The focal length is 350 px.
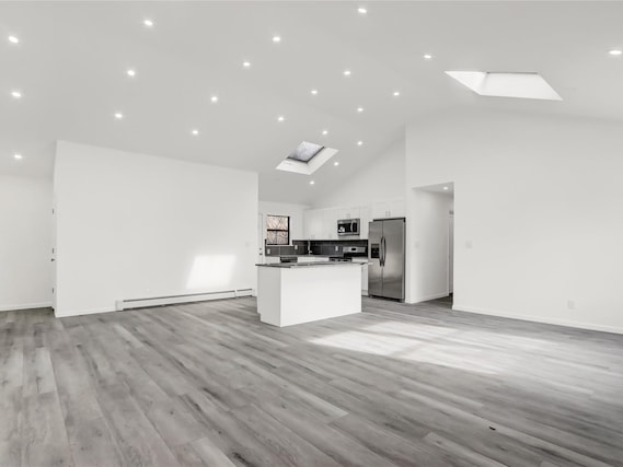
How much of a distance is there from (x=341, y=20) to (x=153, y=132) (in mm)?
3971

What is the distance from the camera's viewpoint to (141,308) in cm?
638

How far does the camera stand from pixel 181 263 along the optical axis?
277 inches

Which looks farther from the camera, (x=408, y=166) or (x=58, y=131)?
(x=408, y=166)

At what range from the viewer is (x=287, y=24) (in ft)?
13.0

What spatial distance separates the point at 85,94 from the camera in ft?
15.9

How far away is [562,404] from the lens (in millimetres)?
2747

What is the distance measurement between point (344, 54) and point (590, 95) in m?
3.03

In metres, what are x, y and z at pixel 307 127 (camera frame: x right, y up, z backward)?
(-0.10, 2.16, -7.12)

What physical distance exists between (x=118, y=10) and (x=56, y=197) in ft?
11.8

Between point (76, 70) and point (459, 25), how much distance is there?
4542 millimetres

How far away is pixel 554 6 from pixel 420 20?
1093 millimetres

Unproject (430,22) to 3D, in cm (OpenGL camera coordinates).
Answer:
(114, 203, -341)

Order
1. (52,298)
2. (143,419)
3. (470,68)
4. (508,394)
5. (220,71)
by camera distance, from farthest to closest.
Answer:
1. (52,298)
2. (220,71)
3. (470,68)
4. (508,394)
5. (143,419)

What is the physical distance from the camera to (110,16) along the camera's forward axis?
12.2ft

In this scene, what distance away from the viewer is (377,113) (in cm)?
684

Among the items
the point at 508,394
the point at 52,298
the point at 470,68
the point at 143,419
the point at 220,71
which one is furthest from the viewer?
the point at 52,298

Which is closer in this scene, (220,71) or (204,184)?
(220,71)

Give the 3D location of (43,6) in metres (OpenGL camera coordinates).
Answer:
(-2.73, 2.32, -3.45)

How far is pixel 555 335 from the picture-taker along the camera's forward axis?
4.89 meters

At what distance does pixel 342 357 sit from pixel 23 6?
488cm

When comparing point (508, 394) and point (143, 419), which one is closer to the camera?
point (143, 419)

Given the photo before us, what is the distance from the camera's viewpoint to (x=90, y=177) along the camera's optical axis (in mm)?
5966
